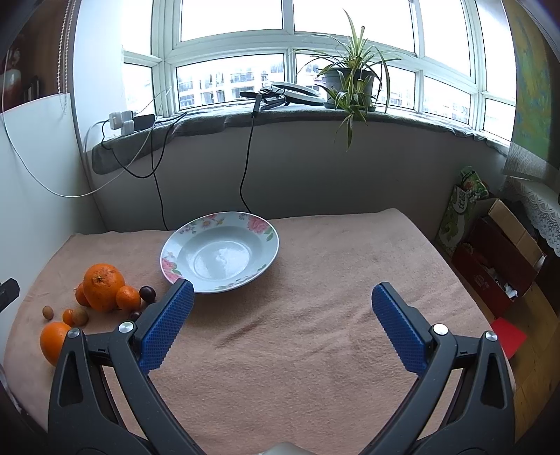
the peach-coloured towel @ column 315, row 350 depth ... 192 millimetres
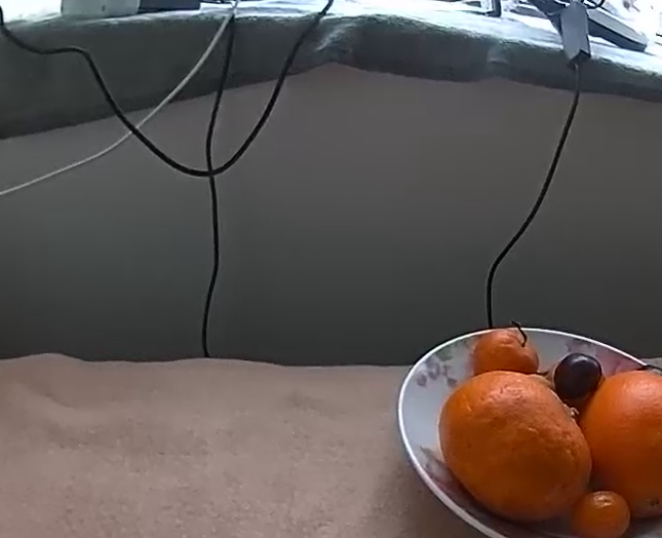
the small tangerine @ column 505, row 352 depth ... 323 millimetres
